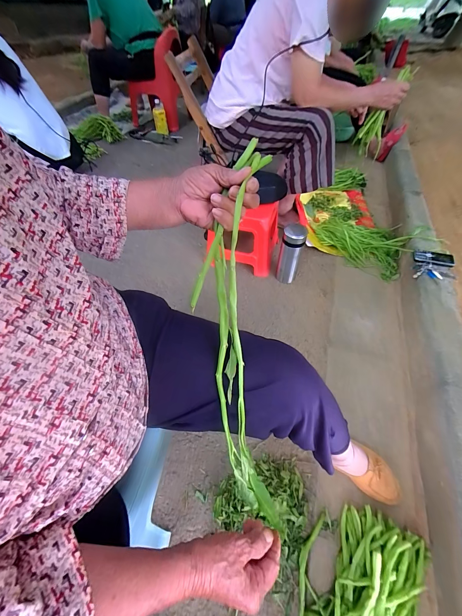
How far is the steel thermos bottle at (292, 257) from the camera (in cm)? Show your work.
Edges: (297, 223), (284, 283)
True size ~ 24.1 cm
Size in pixels = sqrt((297 - 284)**2 + (283 - 223)**2) = 61 px
Focal length ~ 260 px
Depth = focal length * true size / size in pixels = 260 * 24.1 / 61 = 102.7 cm
